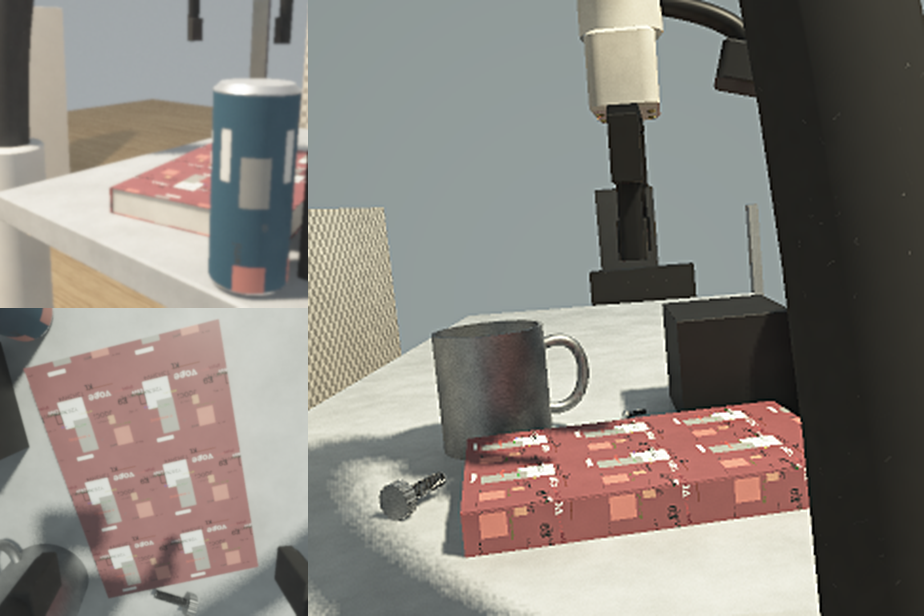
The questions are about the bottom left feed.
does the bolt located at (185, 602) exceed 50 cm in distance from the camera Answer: No.
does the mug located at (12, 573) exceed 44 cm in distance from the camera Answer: No.
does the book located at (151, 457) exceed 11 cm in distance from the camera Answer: Yes.
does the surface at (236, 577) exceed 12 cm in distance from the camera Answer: Yes.
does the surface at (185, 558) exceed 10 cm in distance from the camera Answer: Yes.
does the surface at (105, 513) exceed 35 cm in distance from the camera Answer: No.
